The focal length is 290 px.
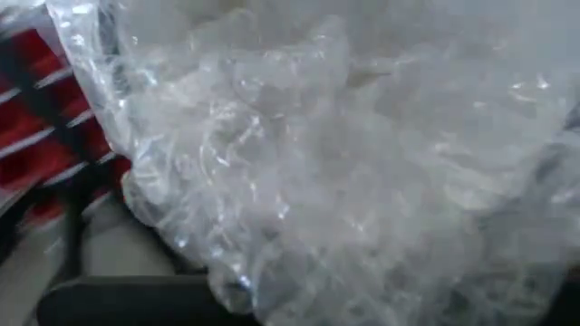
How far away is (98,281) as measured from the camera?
0.116 feet

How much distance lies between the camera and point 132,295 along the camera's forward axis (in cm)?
3.4

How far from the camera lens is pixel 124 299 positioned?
3.6 centimetres

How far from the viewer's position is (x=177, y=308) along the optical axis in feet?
0.114

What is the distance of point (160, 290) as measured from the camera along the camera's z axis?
0.111 ft

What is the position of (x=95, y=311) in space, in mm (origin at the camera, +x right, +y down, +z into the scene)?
(-24, 19, 37)

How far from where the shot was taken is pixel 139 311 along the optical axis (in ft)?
0.115

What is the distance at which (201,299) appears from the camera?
34 mm

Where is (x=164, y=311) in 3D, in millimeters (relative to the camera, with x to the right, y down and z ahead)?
(-15, 18, 35)

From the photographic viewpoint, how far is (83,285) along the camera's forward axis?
1.38 inches

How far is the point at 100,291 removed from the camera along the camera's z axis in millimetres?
35
